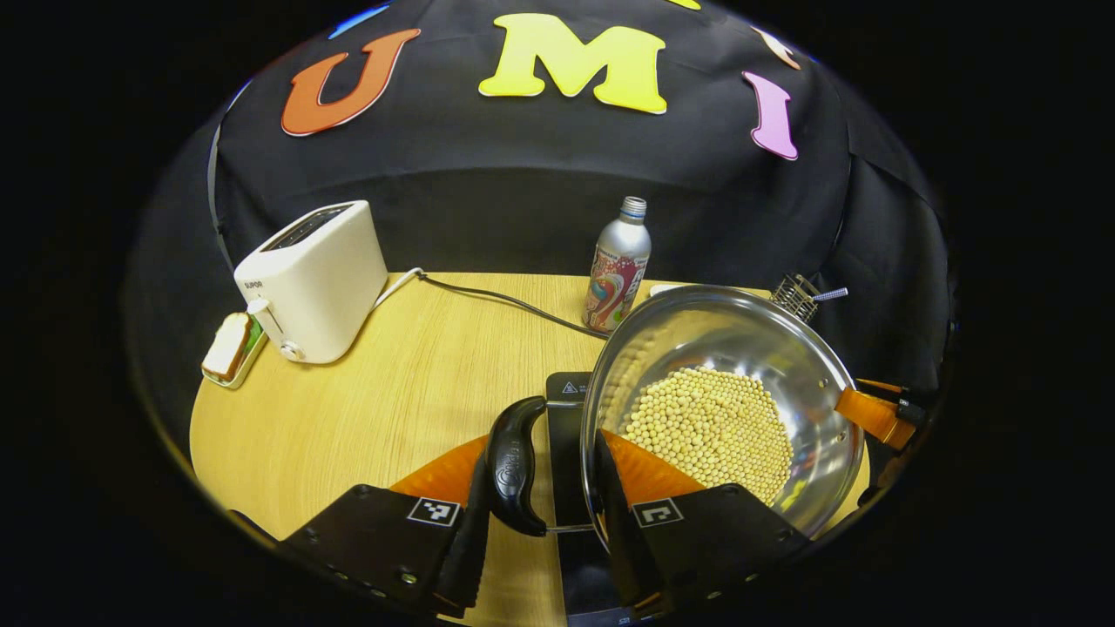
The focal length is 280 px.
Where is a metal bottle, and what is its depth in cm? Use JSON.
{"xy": [617, 266], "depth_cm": 27.5}
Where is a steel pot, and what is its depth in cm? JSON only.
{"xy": [740, 340], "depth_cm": 21.3}
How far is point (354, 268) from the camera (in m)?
0.277
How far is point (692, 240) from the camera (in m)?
0.543
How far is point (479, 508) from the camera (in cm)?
7.6
